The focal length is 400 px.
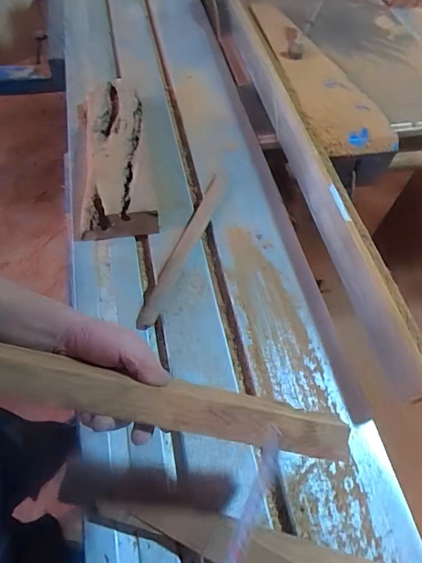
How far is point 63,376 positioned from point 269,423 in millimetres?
190

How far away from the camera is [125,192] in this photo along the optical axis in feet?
2.105

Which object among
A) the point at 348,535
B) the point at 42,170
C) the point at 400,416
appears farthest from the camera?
the point at 42,170

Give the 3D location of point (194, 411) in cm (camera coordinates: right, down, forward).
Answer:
(-1.5, 11.7, 36.3)

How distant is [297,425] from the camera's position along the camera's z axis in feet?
1.235

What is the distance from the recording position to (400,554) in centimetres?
44.7

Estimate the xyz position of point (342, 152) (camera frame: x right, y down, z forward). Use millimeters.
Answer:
(248, -242, 756)

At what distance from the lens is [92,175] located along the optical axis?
664mm

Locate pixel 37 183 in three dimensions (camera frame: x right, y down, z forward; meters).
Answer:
(-0.774, -0.434, 1.786)

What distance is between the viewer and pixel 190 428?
0.364 metres

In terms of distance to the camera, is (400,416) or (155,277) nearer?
(155,277)

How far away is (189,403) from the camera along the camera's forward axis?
362 millimetres

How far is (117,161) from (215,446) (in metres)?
0.462

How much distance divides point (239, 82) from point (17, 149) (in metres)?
1.349

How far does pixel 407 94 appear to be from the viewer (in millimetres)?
1031

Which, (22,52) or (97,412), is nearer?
(97,412)

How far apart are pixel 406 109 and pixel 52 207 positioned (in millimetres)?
1362

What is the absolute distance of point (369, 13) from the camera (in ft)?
3.619

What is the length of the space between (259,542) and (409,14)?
1362 millimetres

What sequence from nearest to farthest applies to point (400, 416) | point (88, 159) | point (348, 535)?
point (348, 535)
point (88, 159)
point (400, 416)

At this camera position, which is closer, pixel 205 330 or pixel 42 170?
pixel 205 330

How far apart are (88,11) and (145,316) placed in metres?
0.909

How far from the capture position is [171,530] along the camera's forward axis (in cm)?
43.0
